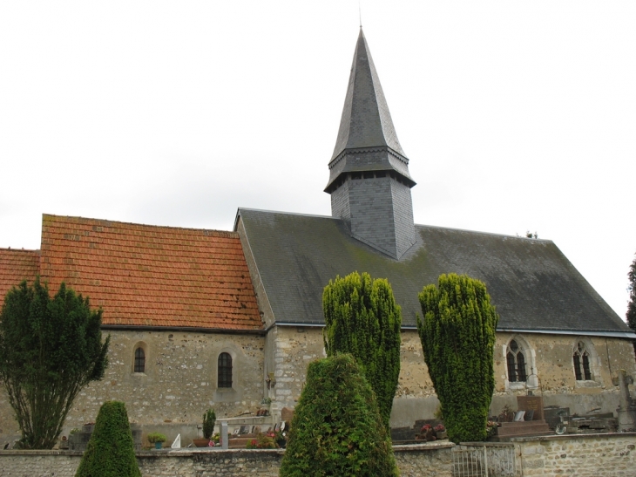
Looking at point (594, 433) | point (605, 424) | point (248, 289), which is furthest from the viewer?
point (248, 289)

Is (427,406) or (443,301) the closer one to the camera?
(443,301)

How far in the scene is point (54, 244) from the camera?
1839cm

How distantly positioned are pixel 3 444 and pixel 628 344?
2033 cm

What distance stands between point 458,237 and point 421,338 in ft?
34.1

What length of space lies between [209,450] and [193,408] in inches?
216

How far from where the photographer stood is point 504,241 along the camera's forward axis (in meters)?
25.7

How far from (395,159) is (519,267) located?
21.0 feet

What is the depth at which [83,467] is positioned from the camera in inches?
419

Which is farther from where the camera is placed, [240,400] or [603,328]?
[603,328]

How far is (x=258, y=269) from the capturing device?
19.2 metres

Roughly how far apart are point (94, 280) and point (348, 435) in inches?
478

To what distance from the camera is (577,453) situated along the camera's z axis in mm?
13039

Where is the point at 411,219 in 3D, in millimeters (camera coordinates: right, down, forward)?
(3587, -734, 23812)

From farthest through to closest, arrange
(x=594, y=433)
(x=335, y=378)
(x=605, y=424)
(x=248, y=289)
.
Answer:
(x=248, y=289) → (x=605, y=424) → (x=594, y=433) → (x=335, y=378)

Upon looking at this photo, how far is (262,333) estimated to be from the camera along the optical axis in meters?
18.5

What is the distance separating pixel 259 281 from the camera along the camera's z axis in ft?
63.1

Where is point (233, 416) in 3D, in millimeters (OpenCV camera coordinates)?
(-2376, 4972, 17391)

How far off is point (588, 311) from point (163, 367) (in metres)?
15.2

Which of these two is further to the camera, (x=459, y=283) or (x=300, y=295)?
(x=300, y=295)

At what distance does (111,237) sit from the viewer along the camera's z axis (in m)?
19.5

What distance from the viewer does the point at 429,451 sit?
1229 cm

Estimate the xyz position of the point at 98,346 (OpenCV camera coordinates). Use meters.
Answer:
(-5.06, 2.49, 14.30)
